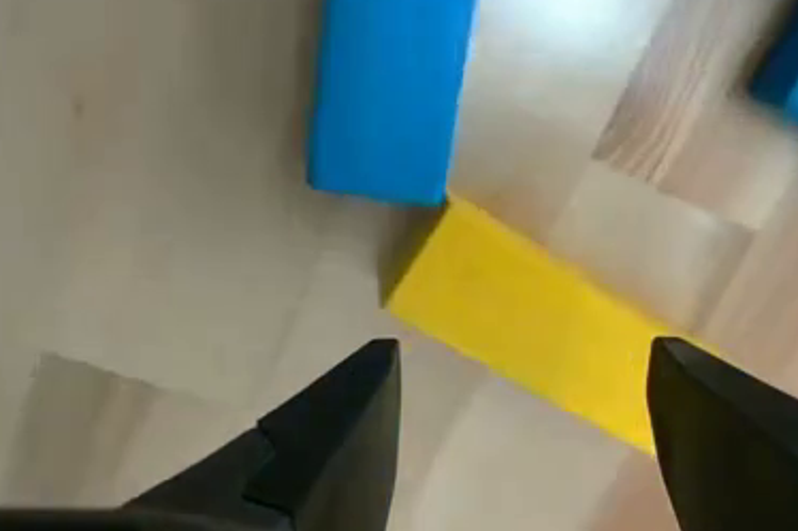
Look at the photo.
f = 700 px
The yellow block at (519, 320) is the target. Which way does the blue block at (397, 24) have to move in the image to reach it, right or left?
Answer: right
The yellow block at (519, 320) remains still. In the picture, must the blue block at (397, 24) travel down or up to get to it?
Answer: down
